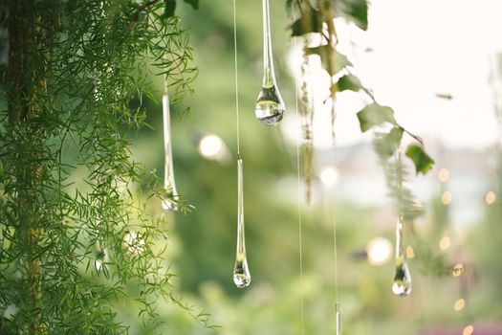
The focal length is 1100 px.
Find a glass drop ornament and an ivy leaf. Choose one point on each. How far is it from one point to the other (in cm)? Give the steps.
Glass drop ornament: pixel (241, 239), depth ≈ 122.2 cm
Ivy leaf: pixel (325, 59), depth ≈ 121.4 cm
Gap in the image plane ≈ 21.9 cm
Depth gap = 122.2 - 121.4 = 0.8 cm
Straight-line distance = √(gap in the image plane² + depth gap²) = √(21.9² + 0.8²) = 21.9 cm
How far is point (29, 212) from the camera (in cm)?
121.9
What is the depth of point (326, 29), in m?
1.213
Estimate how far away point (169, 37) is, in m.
1.253
